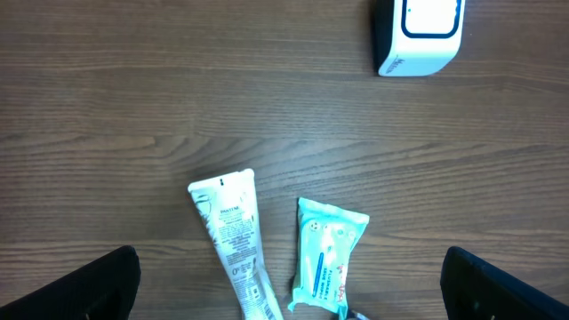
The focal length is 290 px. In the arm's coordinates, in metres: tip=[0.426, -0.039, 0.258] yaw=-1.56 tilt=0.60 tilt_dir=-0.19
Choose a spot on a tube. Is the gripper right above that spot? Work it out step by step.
Tube: at (224, 196)
Where the gripper would land: (255, 217)
Gap right in the image ≈ -0.036 m
Gap up in the image ≈ 0.024 m
Image right, in the arm's axes = (cos(yaw), sin(yaw)) = (cos(-1.56), sin(-1.56)) = (0.011, -1.000)
Image up, in the arm's axes = (-sin(yaw), cos(yaw)) = (1.000, 0.011)
Move = gap right × image right + gap up × image up = -0.036 × (0.011, -1.000) + 0.024 × (1.000, 0.011) = (0.024, 0.036) m
Target = tip + move = (0.426, -0.039) + (0.024, 0.036) = (0.450, -0.003) m
Length of the move = √(0.024² + 0.036²) = 0.043 m
Lined up (within 0.02 m)? 0.043 ≥ 0.02, so no
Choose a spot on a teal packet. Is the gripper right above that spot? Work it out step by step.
Teal packet: at (331, 226)
Where the gripper would land: (255, 217)
Gap right in the image ≈ 0.091 m
Gap up in the image ≈ -0.011 m
Image right, in the arm's axes = (cos(yaw), sin(yaw)) = (cos(-1.56), sin(-1.56)) = (0.011, -1.000)
Image up, in the arm's axes = (-sin(yaw), cos(yaw)) = (1.000, 0.011)
Move = gap right × image right + gap up × image up = 0.091 × (0.011, -1.000) + (-0.011) × (1.000, 0.011) = (-0.010, -0.091) m
Target = tip + move = (0.426, -0.039) + (-0.010, -0.091) = (0.416, -0.130) m
Length of the move = √((-0.010)² + (-0.091)²) = 0.092 m
Lined up (within 0.02 m)? 0.092 ≥ 0.02, so no
